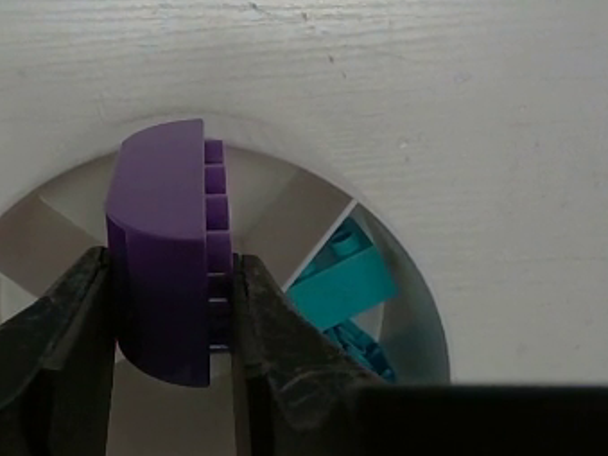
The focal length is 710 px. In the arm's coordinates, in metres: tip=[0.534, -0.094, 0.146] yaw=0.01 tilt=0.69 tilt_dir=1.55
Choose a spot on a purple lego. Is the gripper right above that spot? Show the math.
Purple lego: pixel (162, 228)
Going straight down, the gripper lands at: (176, 269)
Gap right in the image ≈ -0.003 m
Gap up in the image ≈ 0.013 m
Image right, in the arm's axes = (cos(yaw), sin(yaw)) = (cos(0.01), sin(0.01)) = (1.000, 0.010)
Image up, in the arm's axes = (-sin(yaw), cos(yaw)) = (-0.010, 1.000)
Move = gap right × image right + gap up × image up = -0.003 × (1.000, 0.010) + 0.013 × (-0.010, 1.000) = (-0.003, 0.013) m
Target = tip + move = (0.534, -0.094) + (-0.003, 0.013) = (0.531, -0.081) m
Length of the move = √((-0.003)² + 0.013²) = 0.013 m
Lined up (within 0.02 m)? 0.013 < 0.02, so yes
